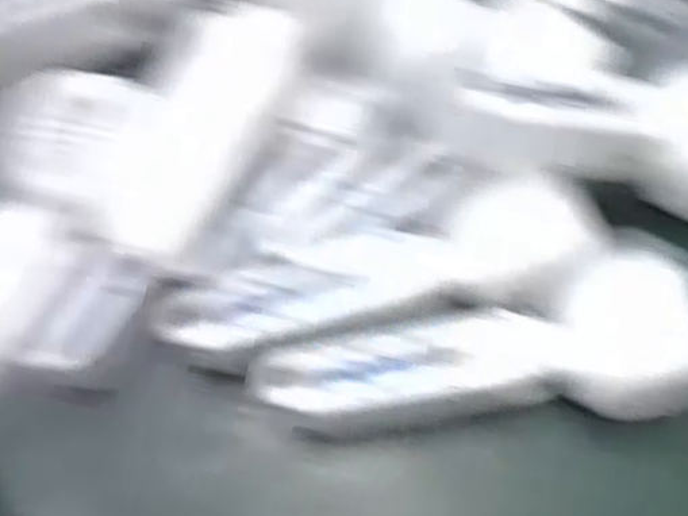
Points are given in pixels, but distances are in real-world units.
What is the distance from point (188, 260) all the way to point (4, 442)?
0.097m

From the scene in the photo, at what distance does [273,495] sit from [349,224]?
4.33 inches

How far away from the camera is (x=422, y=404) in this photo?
16.27 inches

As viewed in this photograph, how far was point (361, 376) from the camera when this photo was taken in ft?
1.349

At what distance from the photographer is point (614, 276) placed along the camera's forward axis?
1.347ft

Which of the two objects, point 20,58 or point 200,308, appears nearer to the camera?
point 200,308

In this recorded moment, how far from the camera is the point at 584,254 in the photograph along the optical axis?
0.413 meters

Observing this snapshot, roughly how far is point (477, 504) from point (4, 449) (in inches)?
7.18

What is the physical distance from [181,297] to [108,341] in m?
0.036

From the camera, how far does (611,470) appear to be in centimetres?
42.4

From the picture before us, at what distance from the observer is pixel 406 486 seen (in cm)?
43.0

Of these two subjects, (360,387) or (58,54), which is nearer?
(360,387)

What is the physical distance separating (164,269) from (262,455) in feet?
0.275

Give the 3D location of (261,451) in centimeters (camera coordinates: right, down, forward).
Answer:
(-3.2, 7.6, 43.8)

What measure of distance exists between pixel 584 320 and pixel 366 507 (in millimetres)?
112

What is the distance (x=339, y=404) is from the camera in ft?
1.346

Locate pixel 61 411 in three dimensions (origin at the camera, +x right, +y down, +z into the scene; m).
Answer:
(-0.107, 0.058, 0.432)

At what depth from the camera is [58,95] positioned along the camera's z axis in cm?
43.6

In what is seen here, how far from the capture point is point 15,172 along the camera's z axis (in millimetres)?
434

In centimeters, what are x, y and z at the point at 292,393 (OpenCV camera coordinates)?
(-1.8, 5.1, 41.2)
